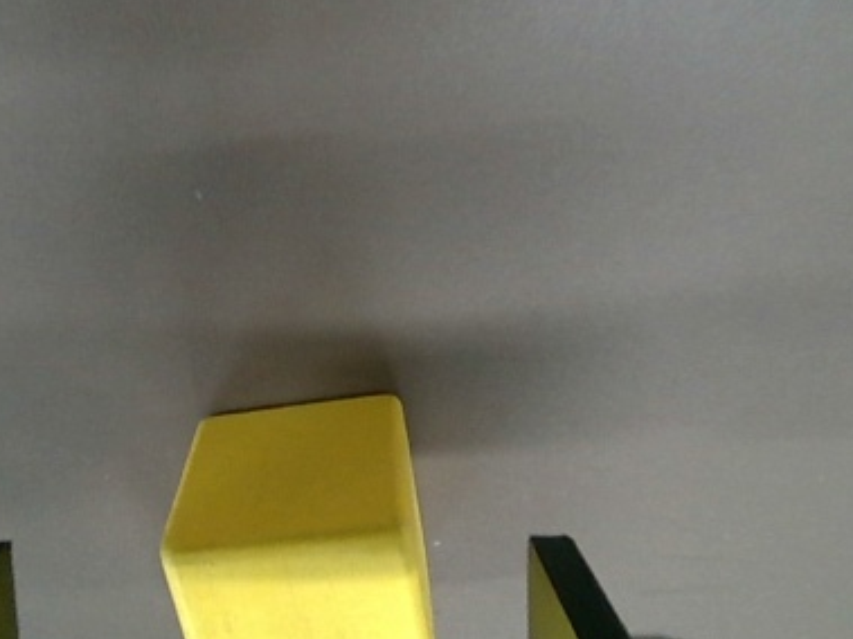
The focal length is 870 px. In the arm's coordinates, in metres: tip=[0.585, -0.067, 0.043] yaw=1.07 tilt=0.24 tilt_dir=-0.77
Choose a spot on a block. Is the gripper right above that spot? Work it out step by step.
Block: at (300, 561)
Spot straight below the gripper: (275, 536)
Gap right in the image: about 0.006 m
Gap up in the image: about -0.002 m
Image right, in the arm's axes = (cos(yaw), sin(yaw)) = (cos(1.07), sin(1.07)) = (0.480, 0.877)
Image up, in the arm's axes = (-sin(yaw), cos(yaw)) = (-0.877, 0.480)
Move = gap right * image right + gap up * image up = 0.006 * (0.480, 0.877) + (-0.002) * (-0.877, 0.480) = (0.005, 0.004) m
New position = tip + move = (0.585, -0.067) + (0.005, 0.004) = (0.590, -0.063) m
Distance to move = sqrt(0.005^2 + 0.004^2) = 0.006 m
Lined up (within 0.02 m)? 0.006 < 0.02, so yes
